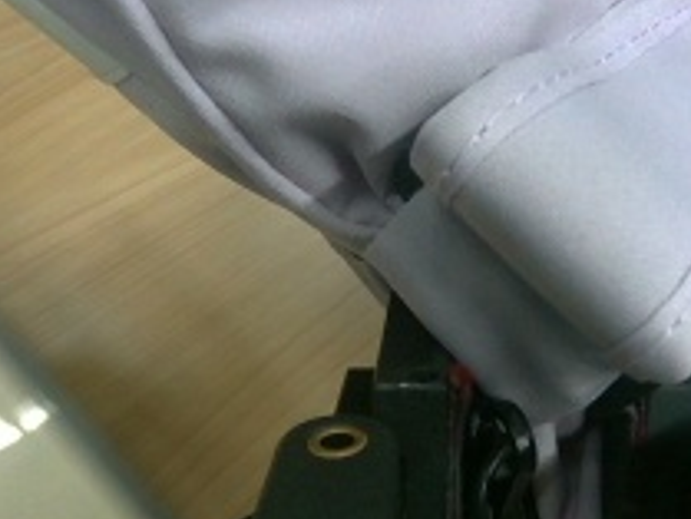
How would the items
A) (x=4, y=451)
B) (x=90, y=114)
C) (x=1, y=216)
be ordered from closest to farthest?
(x=4, y=451)
(x=1, y=216)
(x=90, y=114)

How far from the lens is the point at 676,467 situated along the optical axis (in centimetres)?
7.4

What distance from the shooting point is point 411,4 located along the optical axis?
80mm

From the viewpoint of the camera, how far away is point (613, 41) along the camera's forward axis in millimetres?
82

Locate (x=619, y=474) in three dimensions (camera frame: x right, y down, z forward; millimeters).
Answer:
(31, 25, 77)

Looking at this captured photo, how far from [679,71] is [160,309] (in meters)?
0.216

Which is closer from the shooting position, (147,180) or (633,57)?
(633,57)

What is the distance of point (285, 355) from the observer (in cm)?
26.3

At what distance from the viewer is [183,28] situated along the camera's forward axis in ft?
0.264

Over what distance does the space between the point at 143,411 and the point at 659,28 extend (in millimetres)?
212

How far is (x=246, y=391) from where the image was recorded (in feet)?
0.840

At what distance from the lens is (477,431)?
0.084 metres

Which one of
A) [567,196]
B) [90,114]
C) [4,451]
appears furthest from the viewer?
[90,114]

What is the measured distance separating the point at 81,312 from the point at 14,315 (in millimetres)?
21

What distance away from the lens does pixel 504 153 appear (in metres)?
0.073

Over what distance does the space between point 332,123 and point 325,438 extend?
0.116 ft

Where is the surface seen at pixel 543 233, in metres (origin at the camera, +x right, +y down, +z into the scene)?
(0.020, -0.003, 0.072)

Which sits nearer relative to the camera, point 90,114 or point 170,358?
point 170,358

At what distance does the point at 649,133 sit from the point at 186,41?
0.051m

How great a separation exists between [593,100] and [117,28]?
52mm

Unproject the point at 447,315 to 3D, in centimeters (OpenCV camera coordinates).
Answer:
(1.2, 0.7, 8.5)

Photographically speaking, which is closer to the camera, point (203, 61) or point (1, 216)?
point (203, 61)

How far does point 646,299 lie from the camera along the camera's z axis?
69 millimetres
